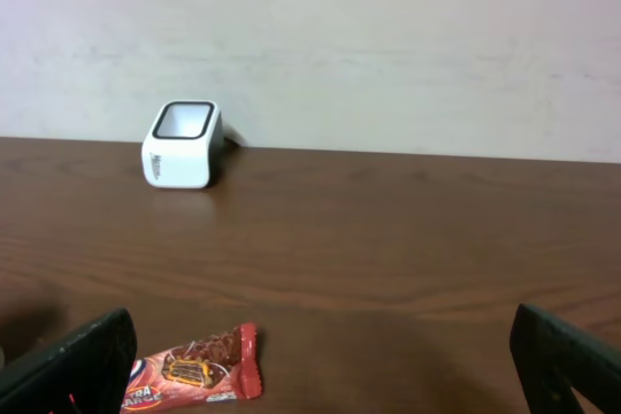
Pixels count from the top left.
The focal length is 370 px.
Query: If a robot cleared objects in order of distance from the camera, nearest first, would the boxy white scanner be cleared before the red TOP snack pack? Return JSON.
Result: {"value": "no"}
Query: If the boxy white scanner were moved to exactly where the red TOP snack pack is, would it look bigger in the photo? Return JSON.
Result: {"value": "yes"}
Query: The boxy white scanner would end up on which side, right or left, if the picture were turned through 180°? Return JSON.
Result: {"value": "right"}
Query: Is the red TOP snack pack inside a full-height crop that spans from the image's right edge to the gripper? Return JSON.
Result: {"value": "no"}
